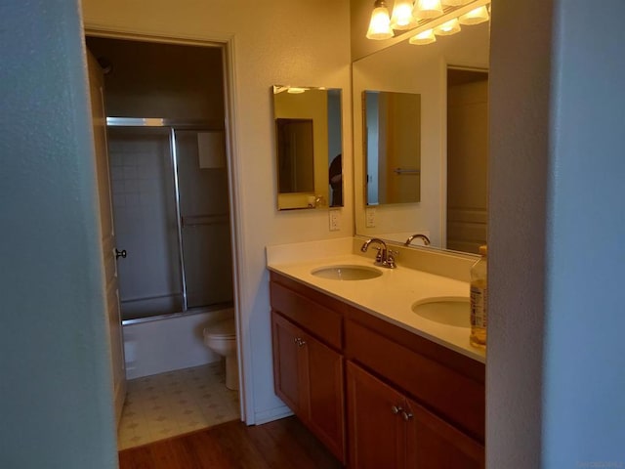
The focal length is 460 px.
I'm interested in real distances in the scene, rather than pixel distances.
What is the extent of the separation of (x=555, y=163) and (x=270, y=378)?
2103 mm

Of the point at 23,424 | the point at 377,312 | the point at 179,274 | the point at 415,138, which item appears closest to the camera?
the point at 23,424

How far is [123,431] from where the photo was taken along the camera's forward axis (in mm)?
2502

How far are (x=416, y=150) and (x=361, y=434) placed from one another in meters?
1.35

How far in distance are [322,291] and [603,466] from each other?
3.73 feet

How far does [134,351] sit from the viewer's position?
3.16m

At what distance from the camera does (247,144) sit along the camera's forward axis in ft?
7.79

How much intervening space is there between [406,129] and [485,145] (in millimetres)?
555

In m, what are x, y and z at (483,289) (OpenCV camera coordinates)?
(0.43, 0.14, 1.16)

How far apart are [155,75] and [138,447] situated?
114 inches

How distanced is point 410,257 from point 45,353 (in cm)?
189

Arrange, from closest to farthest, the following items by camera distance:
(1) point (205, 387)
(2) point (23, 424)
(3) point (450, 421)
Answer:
(2) point (23, 424) → (3) point (450, 421) → (1) point (205, 387)

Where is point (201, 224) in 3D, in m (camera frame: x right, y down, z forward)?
(-1.01, -0.09, 4.17)

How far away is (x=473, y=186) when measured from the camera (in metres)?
1.97

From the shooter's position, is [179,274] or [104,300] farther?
[179,274]

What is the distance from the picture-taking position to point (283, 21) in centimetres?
238

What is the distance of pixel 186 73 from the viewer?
12.9 ft

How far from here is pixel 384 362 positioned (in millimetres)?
1565

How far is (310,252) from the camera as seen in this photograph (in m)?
2.58

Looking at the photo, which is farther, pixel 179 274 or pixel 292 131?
pixel 179 274

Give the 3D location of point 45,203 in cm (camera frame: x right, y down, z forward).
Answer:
(-31, -4, 53)

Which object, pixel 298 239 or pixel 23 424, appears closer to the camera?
pixel 23 424

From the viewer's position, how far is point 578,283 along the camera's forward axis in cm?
87
